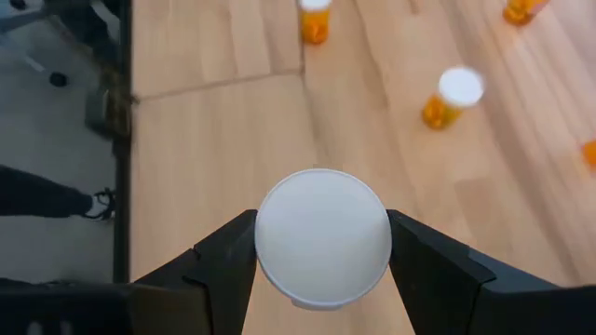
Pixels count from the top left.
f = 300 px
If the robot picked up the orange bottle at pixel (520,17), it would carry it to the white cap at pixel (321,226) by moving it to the left in the frame.
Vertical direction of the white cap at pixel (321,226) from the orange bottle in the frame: down
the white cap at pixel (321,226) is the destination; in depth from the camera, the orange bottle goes closer
